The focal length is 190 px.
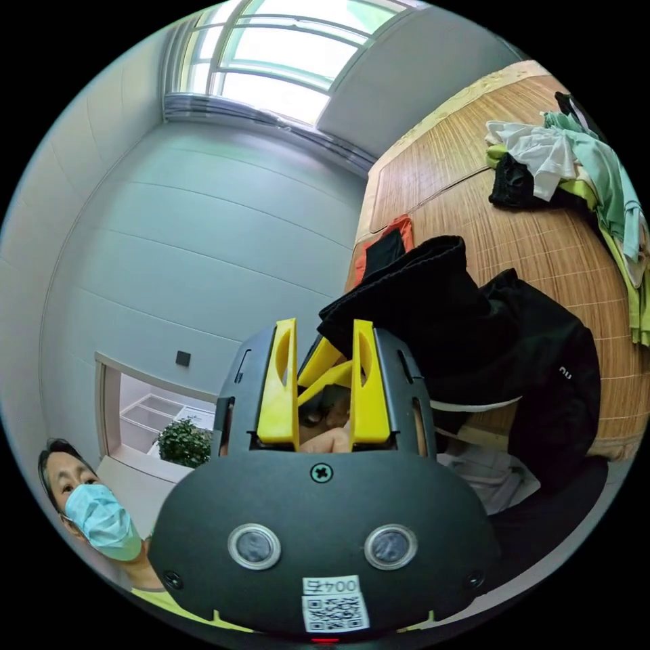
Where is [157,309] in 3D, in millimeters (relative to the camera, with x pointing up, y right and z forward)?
(153, -1269, 1088)

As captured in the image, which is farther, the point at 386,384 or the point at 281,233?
the point at 281,233

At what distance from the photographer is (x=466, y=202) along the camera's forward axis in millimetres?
439

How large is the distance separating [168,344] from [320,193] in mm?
2032

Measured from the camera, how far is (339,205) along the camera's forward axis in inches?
71.69

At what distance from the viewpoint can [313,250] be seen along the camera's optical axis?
1.657 m

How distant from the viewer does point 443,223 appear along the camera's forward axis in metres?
0.531

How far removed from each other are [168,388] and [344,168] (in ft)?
9.709

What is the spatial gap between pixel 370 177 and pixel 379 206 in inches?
20.17

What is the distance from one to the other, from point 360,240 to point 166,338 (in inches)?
60.02

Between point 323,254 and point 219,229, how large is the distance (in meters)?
0.961

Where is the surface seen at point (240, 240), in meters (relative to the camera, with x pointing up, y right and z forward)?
(0.747, -0.708, 1.391)

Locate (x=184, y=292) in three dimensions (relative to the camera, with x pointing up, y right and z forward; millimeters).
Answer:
(283, -1074, 1192)

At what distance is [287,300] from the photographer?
153.3 centimetres

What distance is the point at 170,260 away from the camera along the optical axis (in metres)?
1.139

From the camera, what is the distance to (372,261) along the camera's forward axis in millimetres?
829

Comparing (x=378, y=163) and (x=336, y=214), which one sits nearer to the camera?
(x=378, y=163)

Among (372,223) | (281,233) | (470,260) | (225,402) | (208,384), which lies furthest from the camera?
(281,233)

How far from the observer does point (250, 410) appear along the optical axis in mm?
66

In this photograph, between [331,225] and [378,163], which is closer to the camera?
[378,163]

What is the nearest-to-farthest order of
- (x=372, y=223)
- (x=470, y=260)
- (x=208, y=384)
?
(x=470, y=260) < (x=372, y=223) < (x=208, y=384)

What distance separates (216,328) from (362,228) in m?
1.244

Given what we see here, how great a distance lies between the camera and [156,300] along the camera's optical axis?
3.566ft
